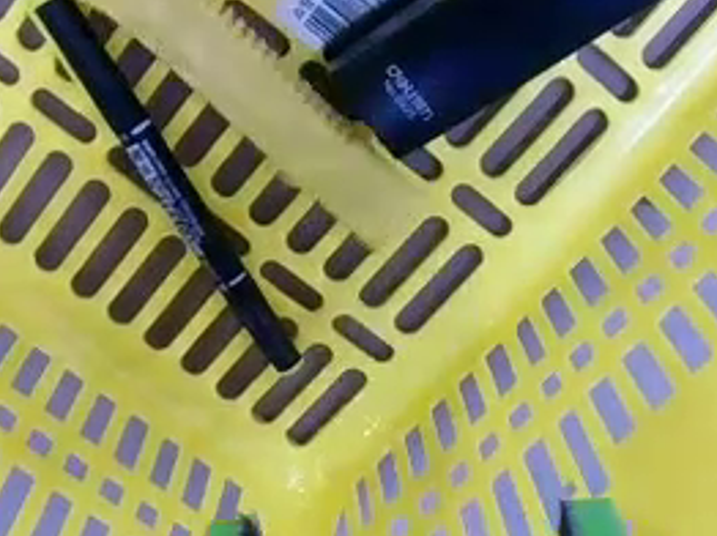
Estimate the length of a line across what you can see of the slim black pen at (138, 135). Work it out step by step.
Actual span ≈ 12.4 cm
Edge pixels: (52, 1), (287, 367)
Span in pixels = √((287 − 52)² + (367 − 1)²) = 435 px
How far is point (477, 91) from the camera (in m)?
0.227
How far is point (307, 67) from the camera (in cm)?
26.1
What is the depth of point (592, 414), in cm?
23.4
